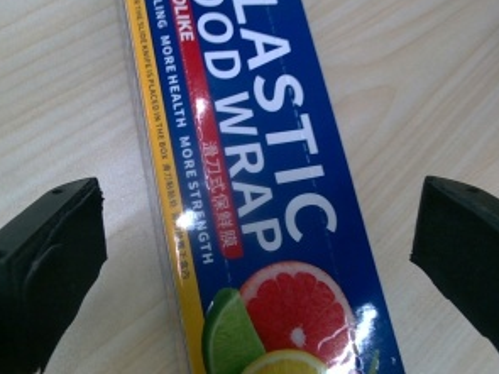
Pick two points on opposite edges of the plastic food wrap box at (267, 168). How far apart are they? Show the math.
Actual size ≈ 5.0 cm
Edges: (155, 191), (344, 153)
Size in the image = √((344 - 155)² + (191 - 153)²) = 193 px
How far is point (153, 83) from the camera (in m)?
0.092
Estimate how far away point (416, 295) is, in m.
0.151
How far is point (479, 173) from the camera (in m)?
0.169
